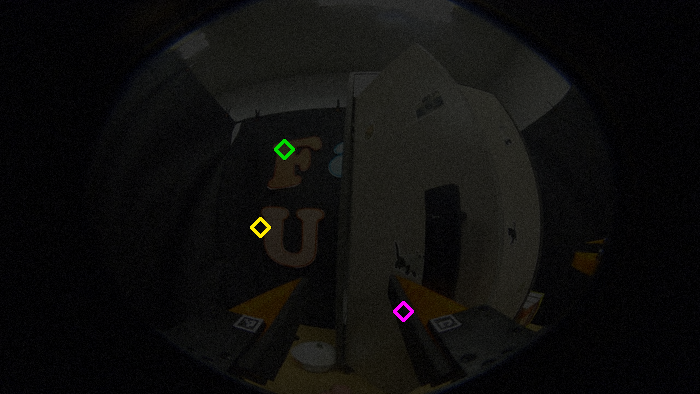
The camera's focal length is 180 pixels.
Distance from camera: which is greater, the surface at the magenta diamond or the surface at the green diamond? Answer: surface at the green diamond
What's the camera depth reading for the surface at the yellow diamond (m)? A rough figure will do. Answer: 0.78
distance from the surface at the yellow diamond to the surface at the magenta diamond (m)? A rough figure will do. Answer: 0.83
